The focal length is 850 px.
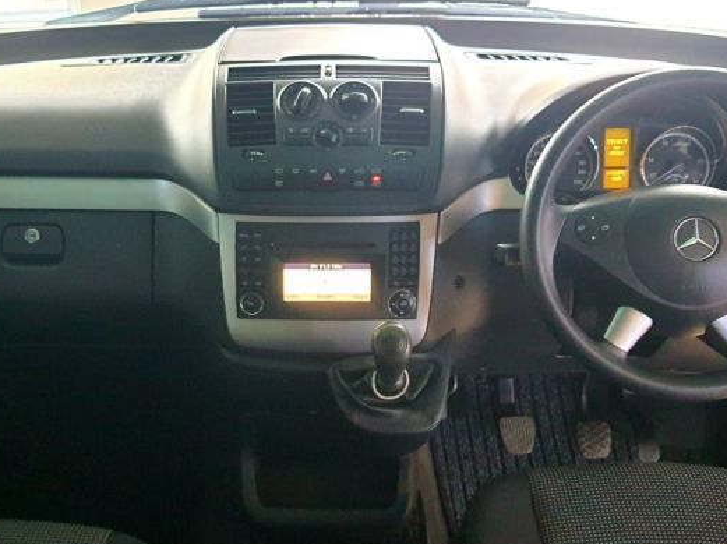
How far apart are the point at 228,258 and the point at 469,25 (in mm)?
644

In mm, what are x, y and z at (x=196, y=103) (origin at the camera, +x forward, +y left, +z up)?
(1408, 278, 278)

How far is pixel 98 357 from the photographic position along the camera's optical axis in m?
1.62

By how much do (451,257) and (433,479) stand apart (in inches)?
27.3

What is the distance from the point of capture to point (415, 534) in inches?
70.4

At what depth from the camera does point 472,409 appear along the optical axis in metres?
2.03

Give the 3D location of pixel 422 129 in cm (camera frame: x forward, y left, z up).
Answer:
(137, -9, 23)

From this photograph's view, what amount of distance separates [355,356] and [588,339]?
41 cm

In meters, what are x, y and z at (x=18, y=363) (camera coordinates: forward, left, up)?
(1.63, 0.68, -0.18)

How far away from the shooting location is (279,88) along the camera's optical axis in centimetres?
136

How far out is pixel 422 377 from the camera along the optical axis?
140 cm

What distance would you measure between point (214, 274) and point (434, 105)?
0.45m

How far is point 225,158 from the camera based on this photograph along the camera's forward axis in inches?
53.4

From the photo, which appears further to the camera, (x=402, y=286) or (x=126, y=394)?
(x=126, y=394)

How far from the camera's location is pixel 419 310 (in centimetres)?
143

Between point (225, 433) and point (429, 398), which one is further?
point (225, 433)

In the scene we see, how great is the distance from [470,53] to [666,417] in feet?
3.19

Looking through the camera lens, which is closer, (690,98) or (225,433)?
(690,98)

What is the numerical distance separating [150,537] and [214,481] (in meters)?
0.18

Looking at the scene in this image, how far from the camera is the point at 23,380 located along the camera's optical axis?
171cm

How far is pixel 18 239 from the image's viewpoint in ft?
4.76
